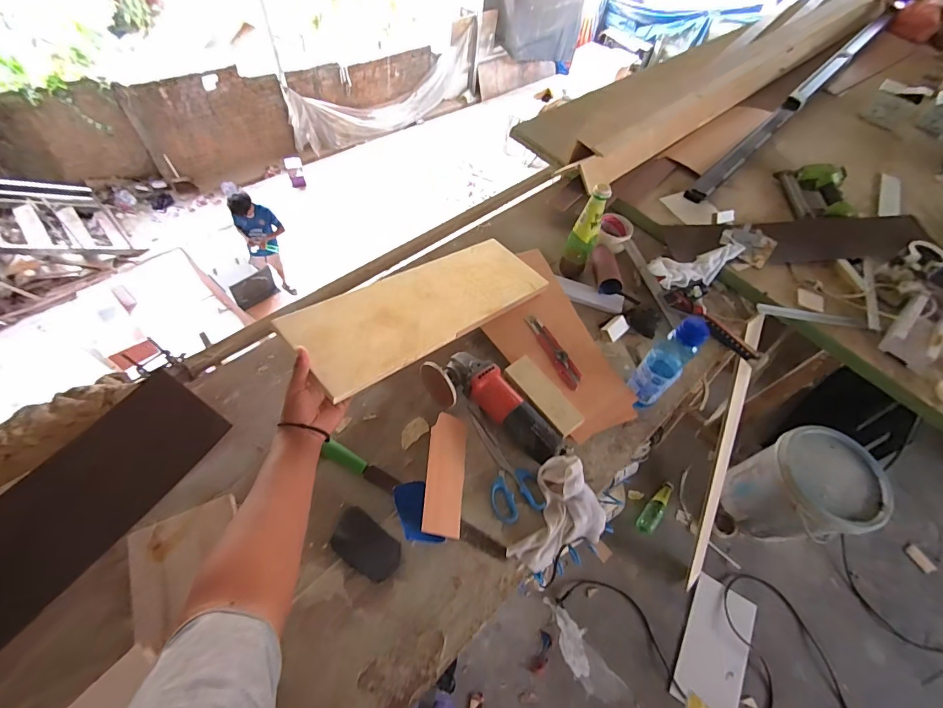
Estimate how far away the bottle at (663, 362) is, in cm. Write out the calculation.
Opposite edges: (707, 324), (633, 405)
True size parallel to the image plane ≈ 18.0 cm
Size in pixels = √((707 − 633)² + (405 − 324)²) = 110 px
Focal length ≈ 410 px
Depth = focal length × true size ÷ size in pixels = 410 × 18.0 ÷ 110 = 67.1 cm
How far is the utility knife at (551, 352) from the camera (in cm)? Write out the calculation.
Opposite edges: (529, 315), (577, 387)
True size parallel to the image plane ≈ 15.8 cm
Size in pixels = √((577 − 529)² + (387 − 315)²) = 87 px
Depth = focal length × true size ÷ size in pixels = 410 × 15.8 ÷ 87 = 74.5 cm
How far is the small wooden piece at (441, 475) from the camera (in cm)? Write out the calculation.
Opposite edges: (449, 413), (439, 536)
True size parallel to the image plane ≈ 19.3 cm
Size in pixels = √((449 − 439)² + (536 − 413)²) = 123 px
Depth = focal length × true size ÷ size in pixels = 410 × 19.3 ÷ 123 = 64.3 cm
